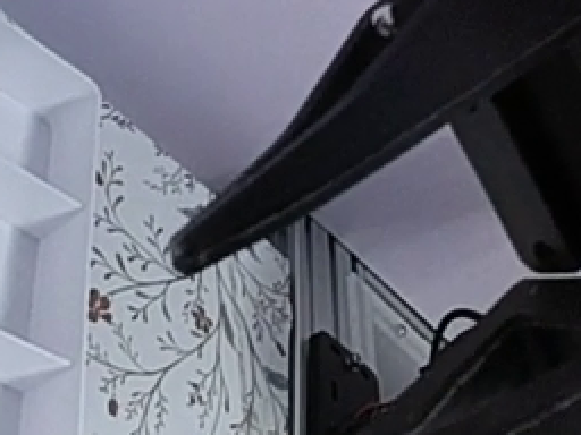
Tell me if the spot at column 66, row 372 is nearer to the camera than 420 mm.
Yes
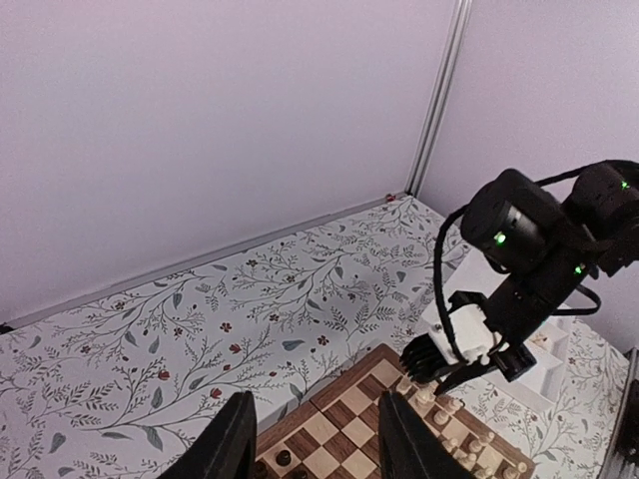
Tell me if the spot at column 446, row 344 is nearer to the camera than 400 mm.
Yes
